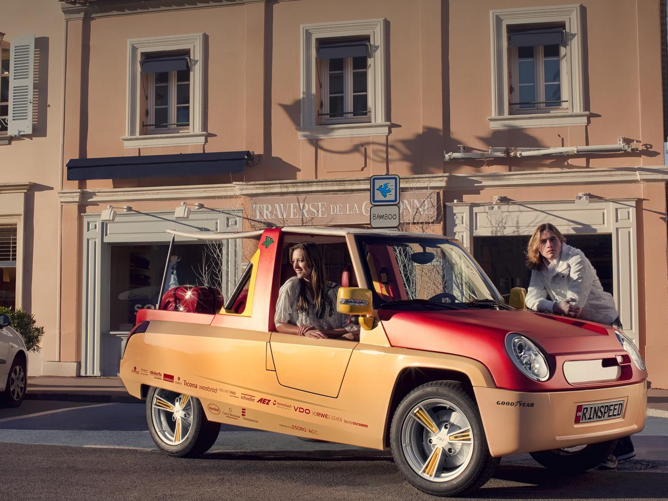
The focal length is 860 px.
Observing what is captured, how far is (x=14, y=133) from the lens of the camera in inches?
699

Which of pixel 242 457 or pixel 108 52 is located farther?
pixel 108 52

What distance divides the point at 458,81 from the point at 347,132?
2.24 m

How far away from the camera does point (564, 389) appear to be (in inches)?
199

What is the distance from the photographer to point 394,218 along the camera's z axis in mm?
10758

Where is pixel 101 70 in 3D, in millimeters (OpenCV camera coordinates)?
(-4753, -3688, 17541)

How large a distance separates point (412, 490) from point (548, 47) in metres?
12.1

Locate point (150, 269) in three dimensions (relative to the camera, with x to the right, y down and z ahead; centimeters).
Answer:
(-371, 38, 1731)

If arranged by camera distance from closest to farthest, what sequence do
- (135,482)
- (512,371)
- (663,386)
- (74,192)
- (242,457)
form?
(512,371) < (135,482) < (242,457) < (663,386) < (74,192)

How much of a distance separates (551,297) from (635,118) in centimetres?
957

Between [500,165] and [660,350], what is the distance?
4.23 meters

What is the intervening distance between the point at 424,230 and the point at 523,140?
2.41 m

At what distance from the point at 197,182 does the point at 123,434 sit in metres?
8.79

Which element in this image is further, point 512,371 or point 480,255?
point 480,255

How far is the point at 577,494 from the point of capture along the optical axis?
17.7ft

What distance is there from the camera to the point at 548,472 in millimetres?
6256

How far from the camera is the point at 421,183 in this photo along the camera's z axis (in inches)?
614

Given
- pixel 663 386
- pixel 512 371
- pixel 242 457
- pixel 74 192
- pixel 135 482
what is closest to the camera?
pixel 512 371

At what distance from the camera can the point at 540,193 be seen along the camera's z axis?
15.3 meters

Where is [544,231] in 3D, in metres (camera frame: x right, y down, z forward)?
(1.62, -0.15, 6.60)

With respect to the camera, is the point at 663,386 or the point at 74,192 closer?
the point at 663,386

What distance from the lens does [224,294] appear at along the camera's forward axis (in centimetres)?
1597

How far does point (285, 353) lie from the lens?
19.8ft
